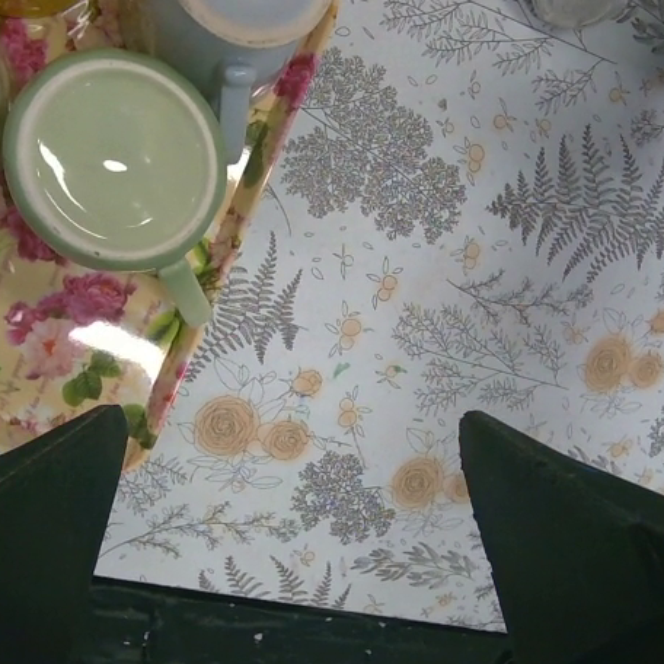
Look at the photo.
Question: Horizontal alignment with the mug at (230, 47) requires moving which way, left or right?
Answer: left

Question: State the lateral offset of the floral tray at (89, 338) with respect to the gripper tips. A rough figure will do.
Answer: left 111 mm

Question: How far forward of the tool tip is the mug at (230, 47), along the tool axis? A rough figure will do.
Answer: 138 mm

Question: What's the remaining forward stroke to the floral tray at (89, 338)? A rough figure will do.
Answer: 121 mm

